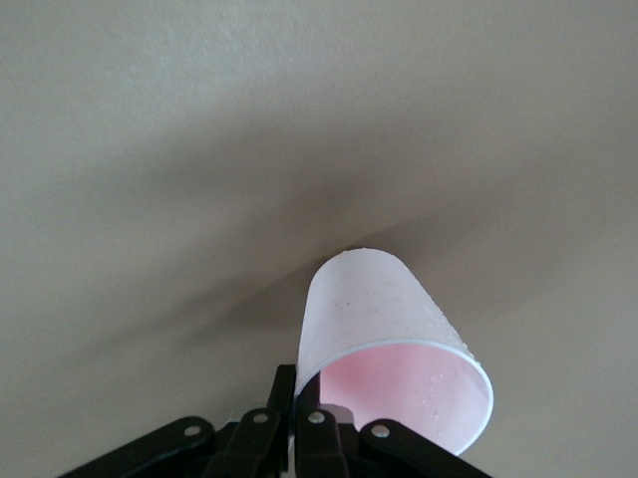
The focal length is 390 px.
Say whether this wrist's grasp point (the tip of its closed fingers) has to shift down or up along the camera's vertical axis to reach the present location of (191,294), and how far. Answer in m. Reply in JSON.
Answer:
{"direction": "up", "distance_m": 0.035}

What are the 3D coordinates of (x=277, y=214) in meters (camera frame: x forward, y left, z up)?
(0.199, 0.023, 0.015)

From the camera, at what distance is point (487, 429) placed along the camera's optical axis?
276 millimetres

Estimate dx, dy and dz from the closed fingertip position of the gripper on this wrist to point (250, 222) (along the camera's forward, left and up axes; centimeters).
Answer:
(3.4, 2.6, 7.3)

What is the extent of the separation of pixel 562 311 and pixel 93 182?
28.3cm

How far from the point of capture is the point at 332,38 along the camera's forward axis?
17.5cm

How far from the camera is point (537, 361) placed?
26.2cm

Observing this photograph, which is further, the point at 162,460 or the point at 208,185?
the point at 208,185

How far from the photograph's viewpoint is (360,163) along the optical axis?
19.7 centimetres

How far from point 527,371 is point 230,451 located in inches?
9.35

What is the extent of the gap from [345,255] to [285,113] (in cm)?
7.8

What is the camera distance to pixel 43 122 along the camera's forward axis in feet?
0.551

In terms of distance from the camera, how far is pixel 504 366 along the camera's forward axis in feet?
0.848

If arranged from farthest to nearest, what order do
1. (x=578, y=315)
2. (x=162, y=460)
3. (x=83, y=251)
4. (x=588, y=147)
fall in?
1. (x=578, y=315)
2. (x=588, y=147)
3. (x=83, y=251)
4. (x=162, y=460)

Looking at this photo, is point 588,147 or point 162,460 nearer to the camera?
point 162,460

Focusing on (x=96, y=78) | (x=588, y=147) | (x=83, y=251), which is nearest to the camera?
(x=96, y=78)

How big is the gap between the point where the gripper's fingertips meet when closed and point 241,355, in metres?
0.069

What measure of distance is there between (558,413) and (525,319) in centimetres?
9.4

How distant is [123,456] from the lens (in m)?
0.098

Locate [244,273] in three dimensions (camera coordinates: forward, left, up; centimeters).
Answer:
(20.6, 4.1, -1.6)

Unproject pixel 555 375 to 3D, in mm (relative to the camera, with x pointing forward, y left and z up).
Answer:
(269, -164, -93)

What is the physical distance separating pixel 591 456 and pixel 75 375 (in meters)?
0.374

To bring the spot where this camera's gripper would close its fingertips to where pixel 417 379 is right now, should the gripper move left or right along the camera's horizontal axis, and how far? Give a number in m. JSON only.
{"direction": "right", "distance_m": 0.055}

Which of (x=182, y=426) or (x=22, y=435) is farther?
(x=22, y=435)

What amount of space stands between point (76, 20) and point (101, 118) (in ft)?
0.126

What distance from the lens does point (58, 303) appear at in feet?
0.642

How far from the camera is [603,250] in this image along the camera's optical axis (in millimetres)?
240
